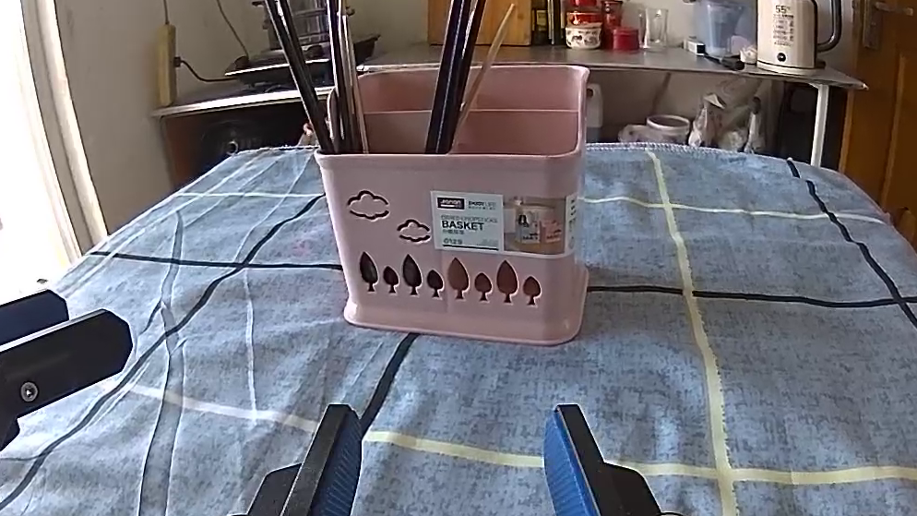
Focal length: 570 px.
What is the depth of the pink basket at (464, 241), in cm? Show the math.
Physical size: about 13.9 cm
Edge pixels: (328, 203), (577, 204)
Size in pixels = sqrt((577 - 328)^2 + (204 - 203)^2) = 249 px
Depth = focal length * physical size / size in pixels = 570 * 13.9 / 249 = 31.8 cm
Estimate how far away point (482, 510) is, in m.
0.219
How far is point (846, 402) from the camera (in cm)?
23.4
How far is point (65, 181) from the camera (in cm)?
123.7
